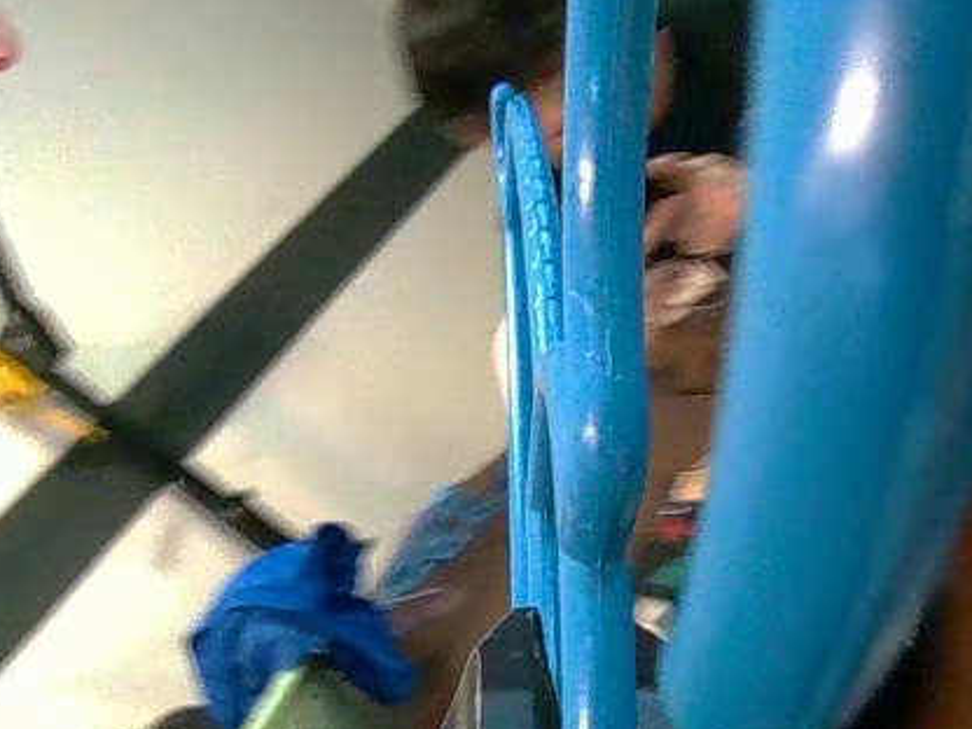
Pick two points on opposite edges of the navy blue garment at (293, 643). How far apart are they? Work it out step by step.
Actual span ≈ 13.2 cm
Opposite edges: (204, 683), (375, 607)
Span in pixels = √((375 - 204)² + (683 - 607)²) = 187 px
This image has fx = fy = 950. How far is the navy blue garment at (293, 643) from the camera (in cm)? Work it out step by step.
Depth = focal length · actual span / span in pixels = 950 · 13.2 / 187 = 67.1 cm
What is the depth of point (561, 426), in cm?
6.7
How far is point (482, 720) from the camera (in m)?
0.080
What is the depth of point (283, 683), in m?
0.629
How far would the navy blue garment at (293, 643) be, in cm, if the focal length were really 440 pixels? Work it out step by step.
Depth = focal length · actual span / span in pixels = 440 · 13.2 / 187 = 31.1 cm
